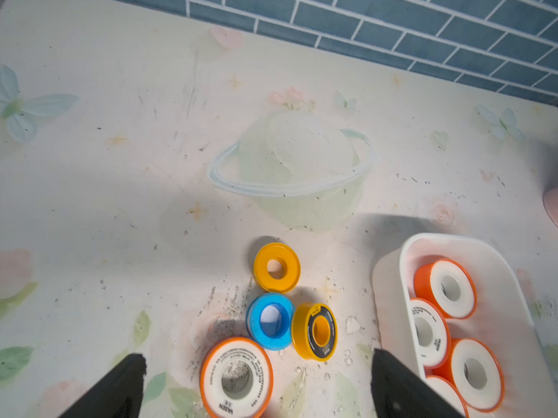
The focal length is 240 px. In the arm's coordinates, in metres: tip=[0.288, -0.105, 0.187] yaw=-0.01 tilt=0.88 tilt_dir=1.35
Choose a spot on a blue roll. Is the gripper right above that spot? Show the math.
Blue roll: pixel (269, 332)
Going straight down, the gripper lands at: (215, 334)
Error right in the image ≈ 0.057 m
Error up in the image ≈ 0.002 m
Image right, in the arm's axes = (cos(yaw), sin(yaw)) = (cos(-0.01), sin(-0.01)) = (1.000, -0.010)
Image up, in the arm's axes = (-sin(yaw), cos(yaw)) = (0.010, 1.000)
Move = error right × image right + error up × image up = 0.057 × (1.000, -0.010) + 0.002 × (0.010, 1.000) = (0.057, 0.001) m
Goal = tip + move = (0.288, -0.105) + (0.057, 0.001) = (0.345, -0.104) m
Length of the move = √(0.057² + 0.001²) = 0.057 m
Lined up (within 0.02 m)? 0.057 ≥ 0.02, so no
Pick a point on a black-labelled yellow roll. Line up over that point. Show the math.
Black-labelled yellow roll: pixel (315, 328)
Going straight down, the gripper lands at: (215, 334)
Error right in the image ≈ 0.107 m
Error up in the image ≈ 0.005 m
Image right, in the arm's axes = (cos(yaw), sin(yaw)) = (cos(-0.01), sin(-0.01)) = (1.000, -0.010)
Image up, in the arm's axes = (-sin(yaw), cos(yaw)) = (0.010, 1.000)
Move = error right × image right + error up × image up = 0.107 × (1.000, -0.010) + 0.005 × (0.010, 1.000) = (0.107, 0.004) m
Goal = tip + move = (0.288, -0.105) + (0.107, 0.004) = (0.395, -0.101) m
Length of the move = √(0.107² + 0.004²) = 0.107 m
Lined up to begin with (within 0.02 m)? 0.107 ≥ 0.02, so no
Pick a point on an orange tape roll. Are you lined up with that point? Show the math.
Orange tape roll: pixel (443, 283)
Going straight down, the gripper lands at: (215, 334)
Error right in the image ≈ 0.301 m
Error up in the image ≈ 0.056 m
Image right, in the arm's axes = (cos(yaw), sin(yaw)) = (cos(-0.01), sin(-0.01)) = (1.000, -0.010)
Image up, in the arm's axes = (-sin(yaw), cos(yaw)) = (0.010, 1.000)
Move = error right × image right + error up × image up = 0.301 × (1.000, -0.010) + 0.056 × (0.010, 1.000) = (0.302, 0.053) m
Goal = tip + move = (0.288, -0.105) + (0.302, 0.053) = (0.590, -0.052) m
Length of the move = √(0.302² + 0.053²) = 0.307 m
Lined up (within 0.02 m)? 0.307 ≥ 0.02, so no
